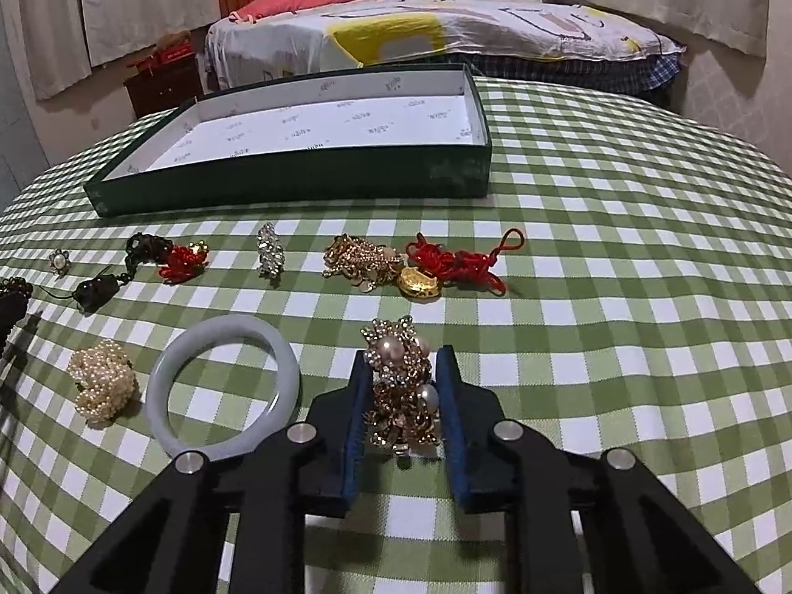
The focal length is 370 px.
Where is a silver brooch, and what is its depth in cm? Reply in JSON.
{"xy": [270, 249], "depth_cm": 18.8}
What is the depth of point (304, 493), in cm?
6.0
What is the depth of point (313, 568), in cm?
8.4
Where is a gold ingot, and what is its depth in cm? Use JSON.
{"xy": [415, 284], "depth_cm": 16.5}
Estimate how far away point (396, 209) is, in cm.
21.8
